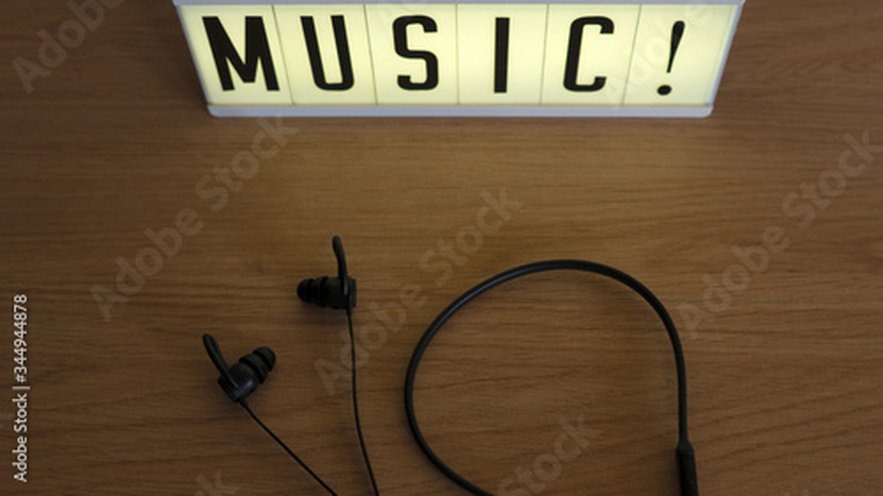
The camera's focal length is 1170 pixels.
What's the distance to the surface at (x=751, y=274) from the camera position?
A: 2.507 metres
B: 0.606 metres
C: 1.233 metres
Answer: B
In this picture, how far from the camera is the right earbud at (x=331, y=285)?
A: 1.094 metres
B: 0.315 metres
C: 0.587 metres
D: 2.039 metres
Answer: C
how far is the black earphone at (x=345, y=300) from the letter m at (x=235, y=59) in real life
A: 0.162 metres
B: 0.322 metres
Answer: A
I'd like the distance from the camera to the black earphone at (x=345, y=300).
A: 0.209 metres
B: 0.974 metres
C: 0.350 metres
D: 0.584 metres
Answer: D
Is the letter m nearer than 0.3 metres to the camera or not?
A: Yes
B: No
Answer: B
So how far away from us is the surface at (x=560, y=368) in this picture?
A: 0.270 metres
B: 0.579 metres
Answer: B
